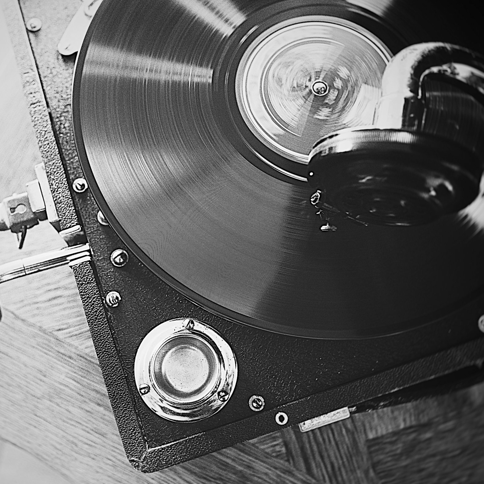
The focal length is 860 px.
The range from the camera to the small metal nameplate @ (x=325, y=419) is 45.1 cm.
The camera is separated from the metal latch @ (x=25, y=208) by 47.1 cm.
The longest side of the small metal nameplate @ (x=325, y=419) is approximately 2.7 cm.
